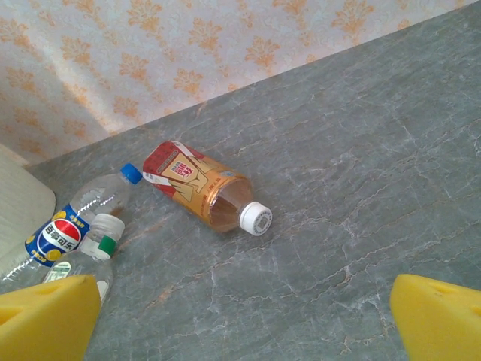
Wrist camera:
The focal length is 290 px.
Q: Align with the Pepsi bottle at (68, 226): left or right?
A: Going by the photo, left.
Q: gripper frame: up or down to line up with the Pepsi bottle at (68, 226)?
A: Move the gripper down.
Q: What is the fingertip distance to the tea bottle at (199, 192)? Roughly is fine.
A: Approximately 8in.
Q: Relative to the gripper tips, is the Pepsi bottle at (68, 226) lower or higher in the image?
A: The Pepsi bottle at (68, 226) is higher in the image.
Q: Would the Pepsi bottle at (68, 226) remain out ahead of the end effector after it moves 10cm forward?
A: yes
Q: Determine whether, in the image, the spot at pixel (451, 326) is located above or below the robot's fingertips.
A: In the image, the spot at pixel (451, 326) is below the robot's fingertips.
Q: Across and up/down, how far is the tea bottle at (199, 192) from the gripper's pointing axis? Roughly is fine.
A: Move the gripper 2in to the left and 3in down.
